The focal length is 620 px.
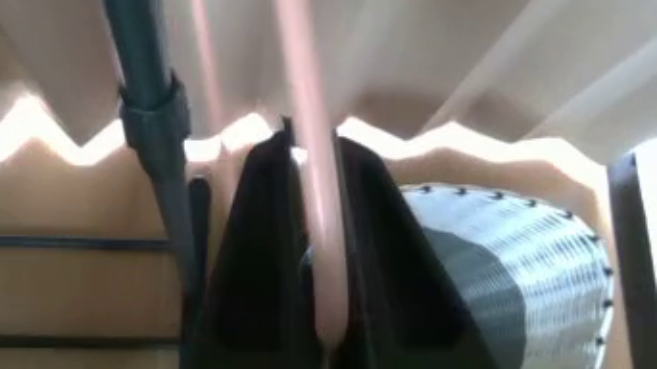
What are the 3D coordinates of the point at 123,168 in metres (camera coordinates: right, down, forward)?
(-0.338, -0.027, 0.999)

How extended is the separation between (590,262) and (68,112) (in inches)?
28.71

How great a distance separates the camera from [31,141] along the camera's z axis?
96.8 centimetres

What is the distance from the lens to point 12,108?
0.92 metres

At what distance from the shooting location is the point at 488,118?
118.3cm

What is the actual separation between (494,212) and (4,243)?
72.8 centimetres

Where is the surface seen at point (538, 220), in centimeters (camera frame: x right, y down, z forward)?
(23.5, 4.0, 73.5)

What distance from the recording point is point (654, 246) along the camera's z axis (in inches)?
44.61

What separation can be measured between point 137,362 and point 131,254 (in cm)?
16.8

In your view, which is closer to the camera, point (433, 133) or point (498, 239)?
point (498, 239)

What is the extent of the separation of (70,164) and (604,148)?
98.4 cm

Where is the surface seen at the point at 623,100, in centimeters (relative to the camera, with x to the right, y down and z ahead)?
(47.9, -13.7, 107.4)

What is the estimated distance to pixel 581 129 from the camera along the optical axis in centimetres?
119.8

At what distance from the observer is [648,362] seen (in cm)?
113.1

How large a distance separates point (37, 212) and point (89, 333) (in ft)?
0.69

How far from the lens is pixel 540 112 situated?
3.755 ft

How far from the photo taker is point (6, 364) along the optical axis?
908 mm

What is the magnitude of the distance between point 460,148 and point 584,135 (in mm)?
226

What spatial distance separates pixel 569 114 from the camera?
1.14 meters
